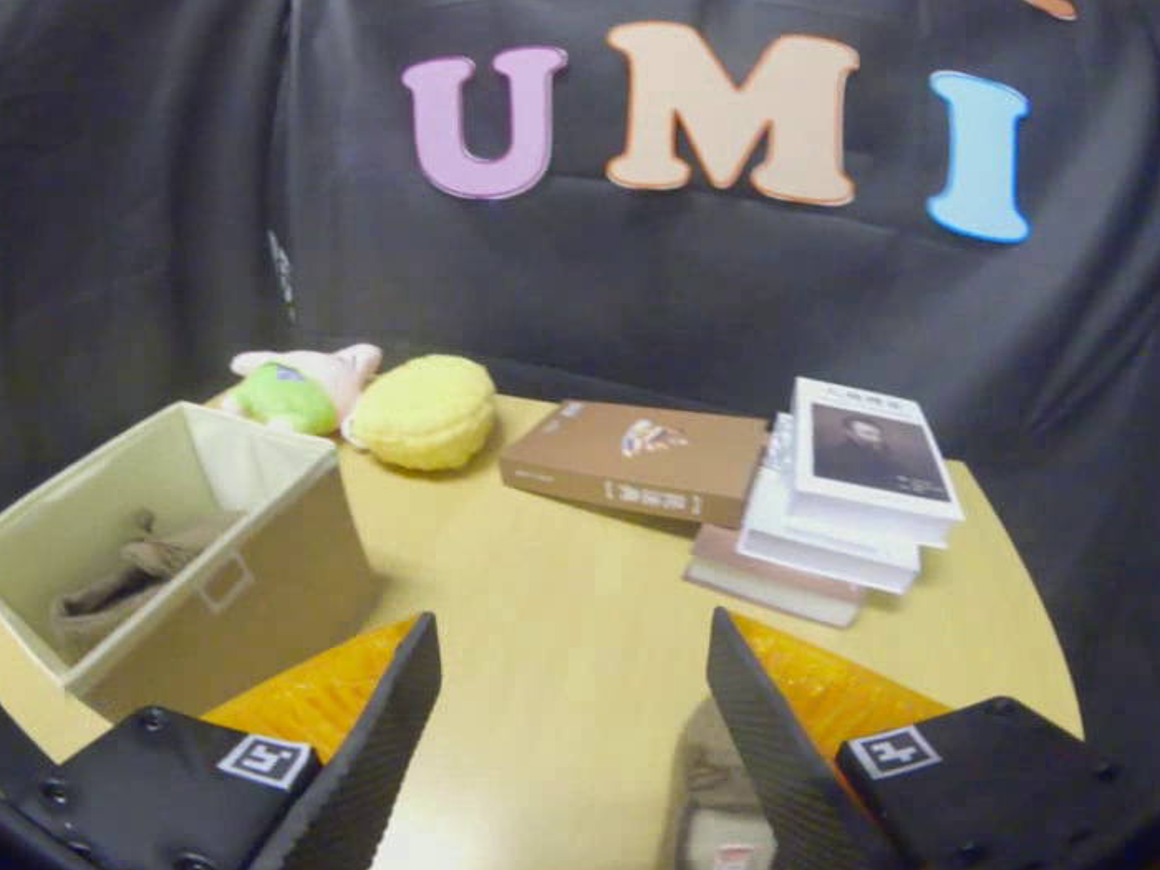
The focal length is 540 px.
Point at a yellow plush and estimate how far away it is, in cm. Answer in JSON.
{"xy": [416, 423], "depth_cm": 56.3}
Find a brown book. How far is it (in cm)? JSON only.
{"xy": [615, 456], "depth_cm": 55.2}
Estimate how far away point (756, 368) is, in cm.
83.2
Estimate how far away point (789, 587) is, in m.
0.42
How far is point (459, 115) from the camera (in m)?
0.76
